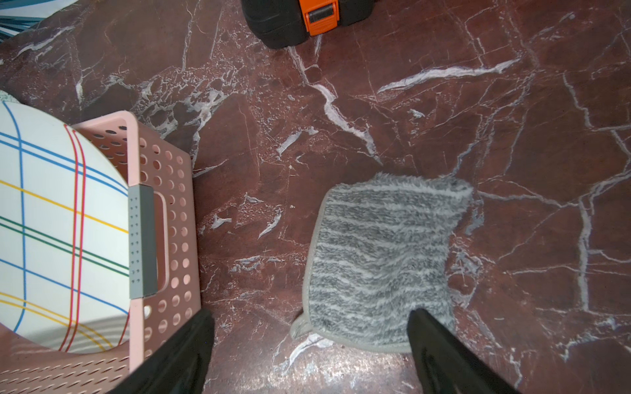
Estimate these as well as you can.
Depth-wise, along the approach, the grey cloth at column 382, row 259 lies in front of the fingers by 65 mm.
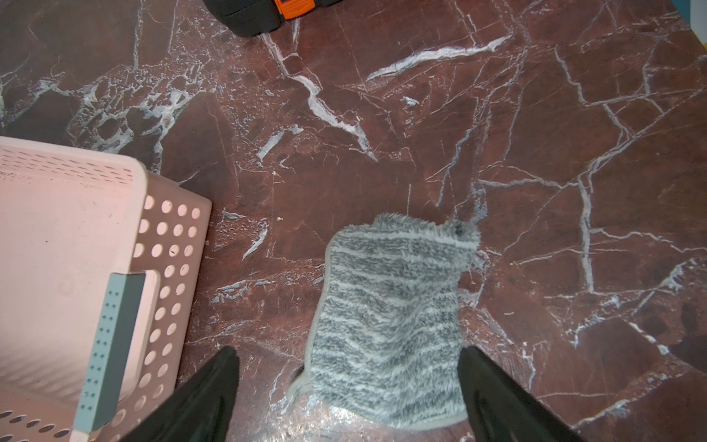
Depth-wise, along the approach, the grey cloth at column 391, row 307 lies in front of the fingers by 51 mm.
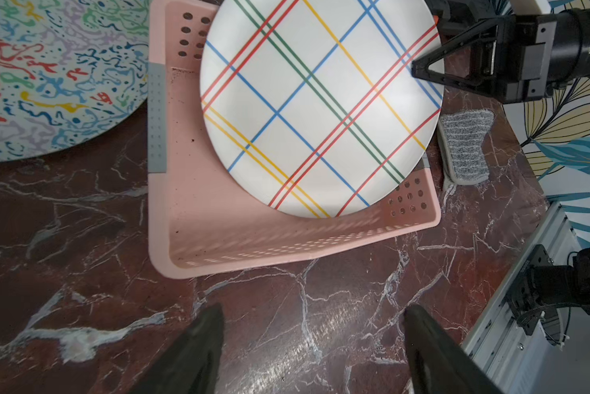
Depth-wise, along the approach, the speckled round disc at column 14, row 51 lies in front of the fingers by 174 mm.
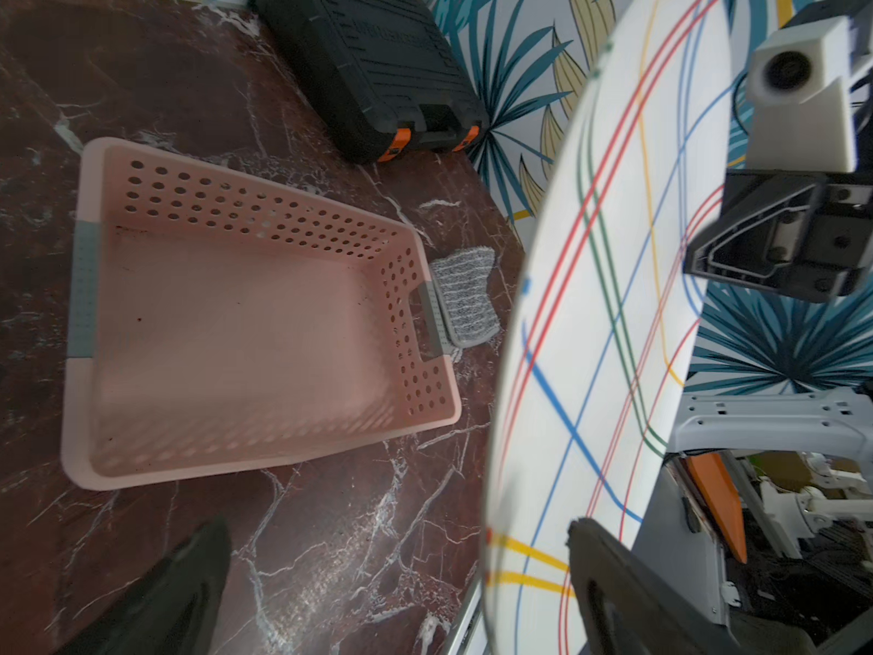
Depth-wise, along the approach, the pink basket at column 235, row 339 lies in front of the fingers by 228 mm.
